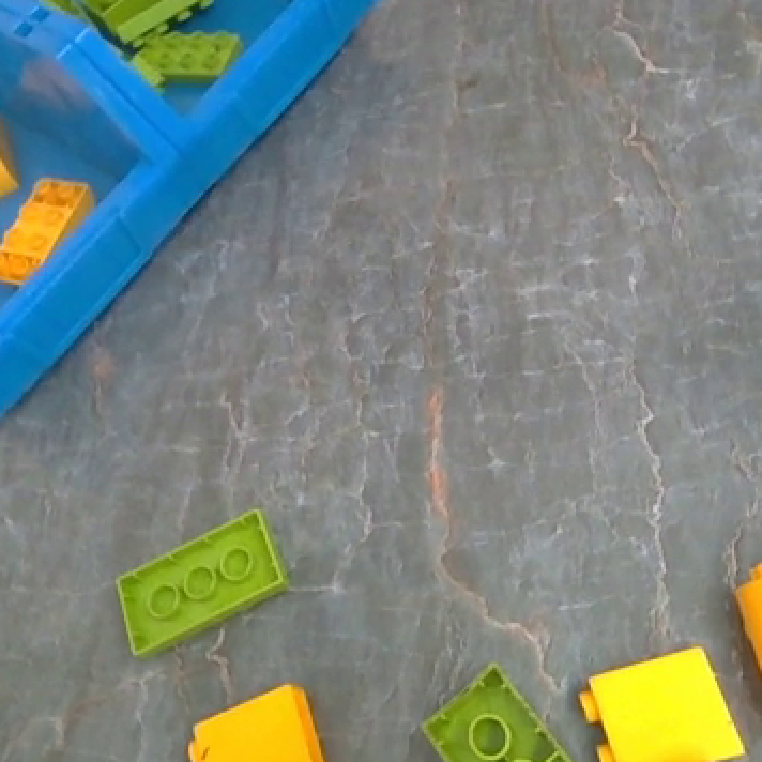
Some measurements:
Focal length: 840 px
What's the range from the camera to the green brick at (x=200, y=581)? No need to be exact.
The green brick at (x=200, y=581) sits about 33 centimetres away.
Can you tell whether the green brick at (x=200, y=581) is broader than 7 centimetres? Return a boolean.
false
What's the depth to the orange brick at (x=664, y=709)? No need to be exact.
Around 26 centimetres.
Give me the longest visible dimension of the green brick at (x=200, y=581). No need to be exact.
Around 7 centimetres long.
